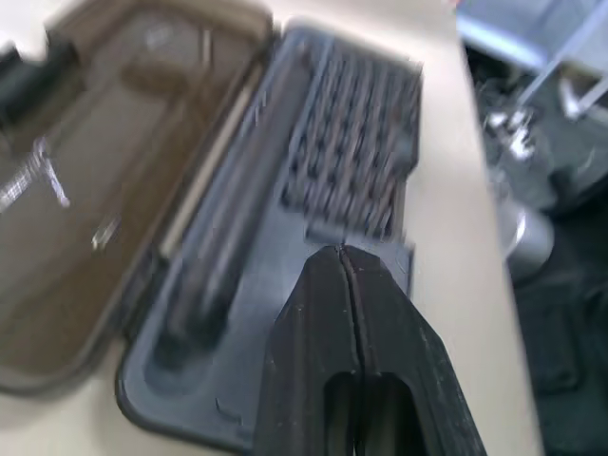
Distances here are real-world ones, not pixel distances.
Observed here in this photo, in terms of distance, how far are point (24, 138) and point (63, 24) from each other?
0.070 m

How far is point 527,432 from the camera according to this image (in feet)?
0.445

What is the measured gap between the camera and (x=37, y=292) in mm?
110

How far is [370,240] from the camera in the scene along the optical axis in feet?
0.479

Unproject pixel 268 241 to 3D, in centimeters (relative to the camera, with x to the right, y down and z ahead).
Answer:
(-1.2, 0.4, 13.1)

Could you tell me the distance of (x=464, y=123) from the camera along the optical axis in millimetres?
231

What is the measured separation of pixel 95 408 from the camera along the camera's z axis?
0.342ft

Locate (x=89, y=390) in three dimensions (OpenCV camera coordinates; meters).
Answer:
(-0.061, 0.046, 0.106)

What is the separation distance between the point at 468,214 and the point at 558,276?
0.498 ft

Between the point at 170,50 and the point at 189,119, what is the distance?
5.1 centimetres

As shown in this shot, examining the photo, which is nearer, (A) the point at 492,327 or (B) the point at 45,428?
(B) the point at 45,428

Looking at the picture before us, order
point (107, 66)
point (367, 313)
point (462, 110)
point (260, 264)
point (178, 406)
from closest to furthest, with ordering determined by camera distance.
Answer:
point (367, 313) < point (178, 406) < point (260, 264) < point (107, 66) < point (462, 110)

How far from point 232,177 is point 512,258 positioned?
0.890ft

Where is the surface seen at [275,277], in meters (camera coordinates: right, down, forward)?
(-0.010, 0.016, 0.124)

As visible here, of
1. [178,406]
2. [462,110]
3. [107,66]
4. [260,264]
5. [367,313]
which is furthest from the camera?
[462,110]

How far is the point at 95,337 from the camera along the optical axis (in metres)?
0.108

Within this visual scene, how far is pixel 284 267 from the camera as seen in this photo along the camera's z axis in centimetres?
12.7

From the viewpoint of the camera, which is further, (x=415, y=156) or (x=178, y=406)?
(x=415, y=156)

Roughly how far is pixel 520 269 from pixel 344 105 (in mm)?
229

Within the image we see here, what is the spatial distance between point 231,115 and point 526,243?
0.898 ft

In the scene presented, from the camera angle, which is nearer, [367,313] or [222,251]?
[367,313]

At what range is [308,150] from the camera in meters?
0.160

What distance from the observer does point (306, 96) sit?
17.9cm
